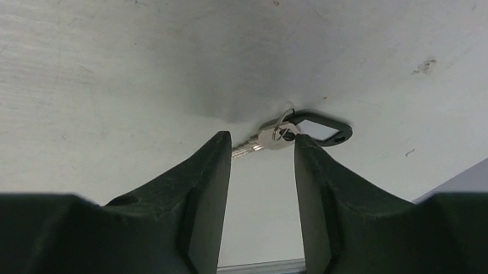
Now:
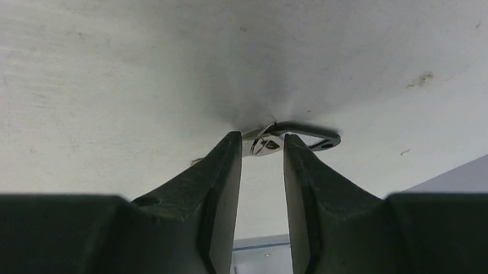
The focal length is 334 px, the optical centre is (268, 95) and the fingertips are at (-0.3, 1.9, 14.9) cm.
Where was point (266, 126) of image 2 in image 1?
[284, 114]
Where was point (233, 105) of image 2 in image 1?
[259, 87]
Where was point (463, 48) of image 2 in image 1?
[462, 32]
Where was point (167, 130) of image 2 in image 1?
[193, 116]
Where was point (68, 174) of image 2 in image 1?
[92, 169]
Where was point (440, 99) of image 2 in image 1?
[442, 89]
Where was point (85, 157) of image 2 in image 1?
[112, 147]
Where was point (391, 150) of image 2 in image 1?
[397, 149]
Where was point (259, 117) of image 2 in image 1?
[279, 104]
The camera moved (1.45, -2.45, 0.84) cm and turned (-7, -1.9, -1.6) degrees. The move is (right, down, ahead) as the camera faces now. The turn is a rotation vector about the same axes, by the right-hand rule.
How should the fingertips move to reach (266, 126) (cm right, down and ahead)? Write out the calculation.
In image 1: (284, 114)
Lens distortion: small
With the camera's turn undone = (284, 114) rotated by (7, 1.9, 1.6) degrees = (295, 74)
Parallax in y = 74 − 126 = -52 px
Pixels from centre = 74 − 95 = -21 px
Depth = (focal length × move down − pixels from centre × move ahead) / parallax = (334 × (-2.45) − (-21) × 0.84) / (-52) = (-818.3 − (-17.64)) / (-52) = -800.66 / (-52) = 15.4 cm
Right of the camera = (x − centre x) × depth / focal length = (266 − 268) × 15.4 / 334 = -0.1 cm
Down from the camera = (y − centre y) × depth / focal length = (126 − 95) × 15.4 / 334 = 1.4 cm
From the fingertips = (right, down, depth) − fingertips = (-0.1, 1.4, 15.4) − (-0.3, 1.9, 14.9) = (0.2, -0.5, 0.5) cm
Between the fingers? maybe
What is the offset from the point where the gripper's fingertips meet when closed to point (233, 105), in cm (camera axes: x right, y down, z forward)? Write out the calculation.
In image 1: (259, 87)
Lens distortion: small
With the camera's turn undone = (259, 87) rotated by (7, 1.9, 1.6) degrees = (271, 46)
Parallax in y = 46 − 105 = -59 px
Pixels from centre = 46 − 95 = -49 px
Depth = (focal length × move down − pixels from centre × move ahead) / parallax = (334 × (-2.45) − (-49) × 0.84) / (-59) = (-818.3 − (-41.16)) / (-59) = -777.14 / (-59) = 13.2 cm
Right of the camera = (x − centre x) × depth / focal length = (233 − 268) × 13.2 / 334 = -1.4 cm
Down from the camera = (y − centre y) × depth / focal length = (105 − 95) × 13.2 / 334 = 0.4 cm
From the fingertips = (right, down, depth) − fingertips = (-1.4, 0.4, 13.2) − (-0.3, 1.9, 14.9) = (-1.1, -1.5, -1.7) cm
Between the fingers? no
